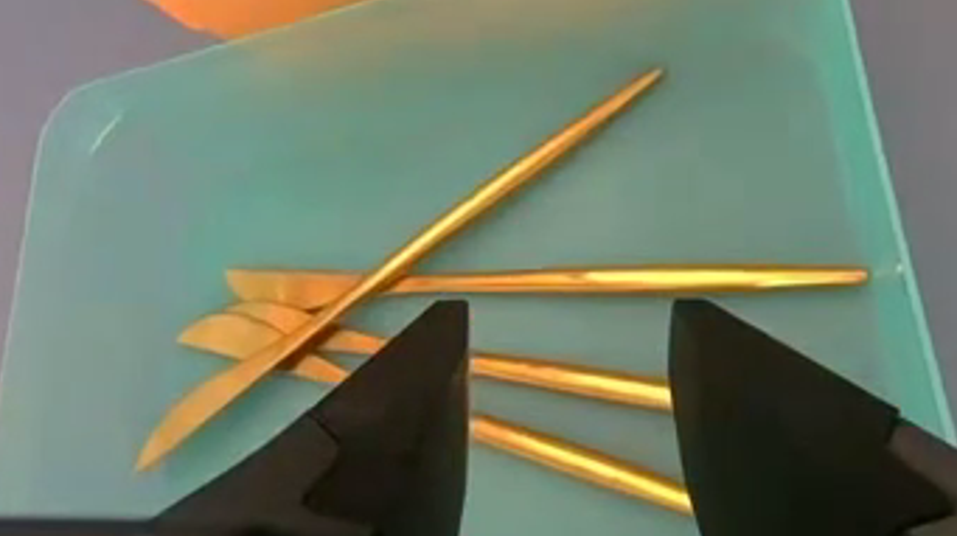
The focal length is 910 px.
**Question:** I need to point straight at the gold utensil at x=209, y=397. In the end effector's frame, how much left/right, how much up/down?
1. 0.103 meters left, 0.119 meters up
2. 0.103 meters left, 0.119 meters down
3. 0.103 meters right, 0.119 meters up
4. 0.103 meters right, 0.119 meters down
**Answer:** 2

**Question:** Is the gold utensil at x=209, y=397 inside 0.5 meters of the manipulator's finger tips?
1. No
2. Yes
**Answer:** 2

